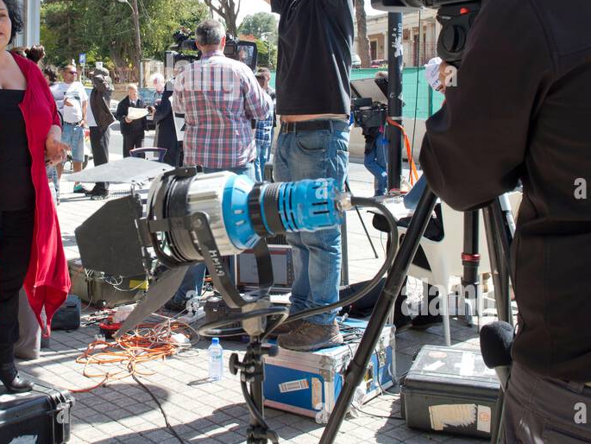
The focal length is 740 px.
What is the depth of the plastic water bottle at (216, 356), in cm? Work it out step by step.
Edges: (216, 337), (215, 381)
True size: about 23.8 cm
Size in the image = sqrt((216 - 215)^2 + (381 - 337)^2) = 44 px
Distance from the camera = focal length * true size / size in the image = 740 * 23.8 / 44 = 400.3 cm
